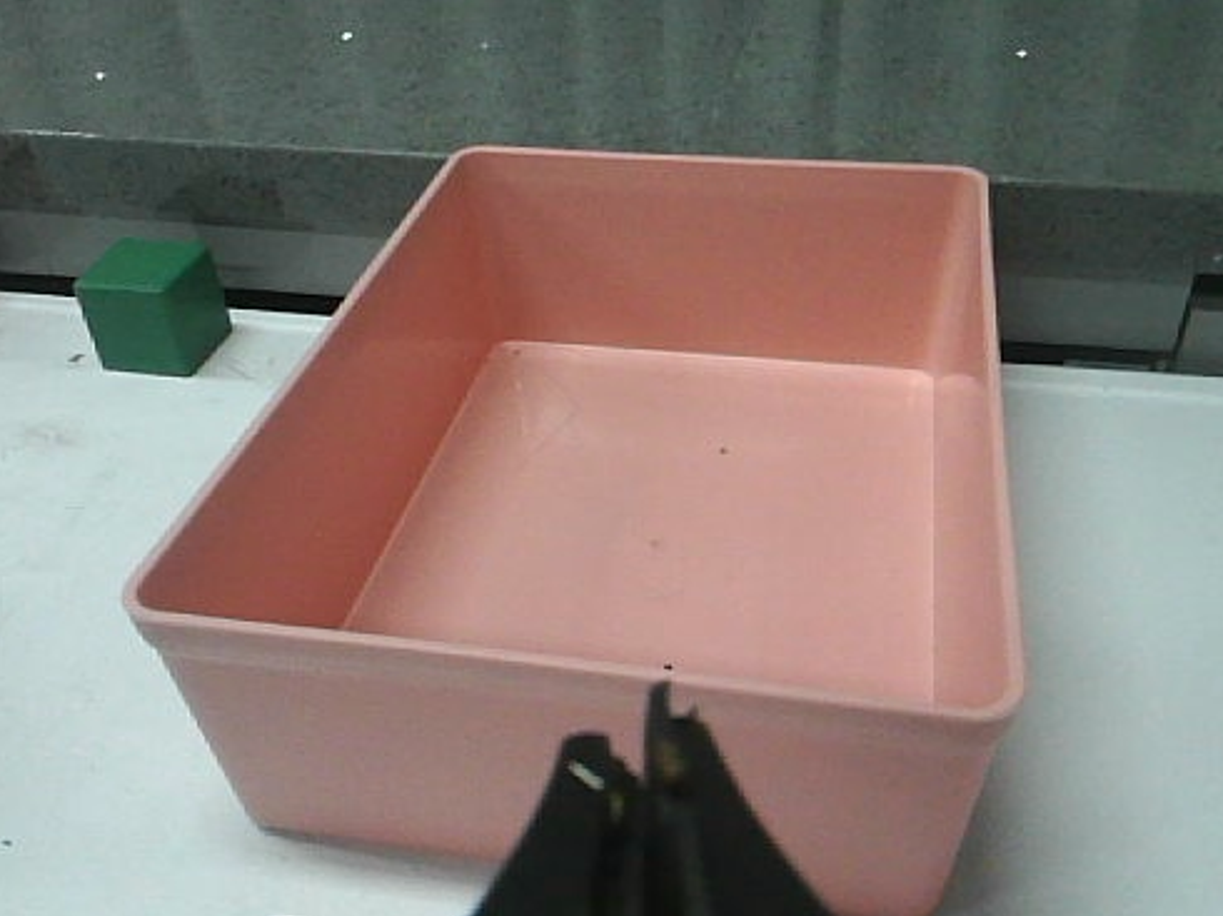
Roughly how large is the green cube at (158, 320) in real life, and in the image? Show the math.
Actual span: about 7.4 cm
Edges: (131, 237), (176, 374)
Apparent span = sqrt((176 - 131)^2 + (374 - 237)^2) = 144 px
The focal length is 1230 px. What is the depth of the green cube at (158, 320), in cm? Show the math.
Distance from the camera = focal length * actual span / apparent span = 1230 * 7.4 / 144 = 63.2 cm
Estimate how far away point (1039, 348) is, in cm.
60.9
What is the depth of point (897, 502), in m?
0.515
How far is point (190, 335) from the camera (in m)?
0.615
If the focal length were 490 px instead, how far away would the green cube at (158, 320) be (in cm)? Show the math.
Distance from the camera = focal length * actual span / apparent span = 490 * 7.4 / 144 = 25.2 cm
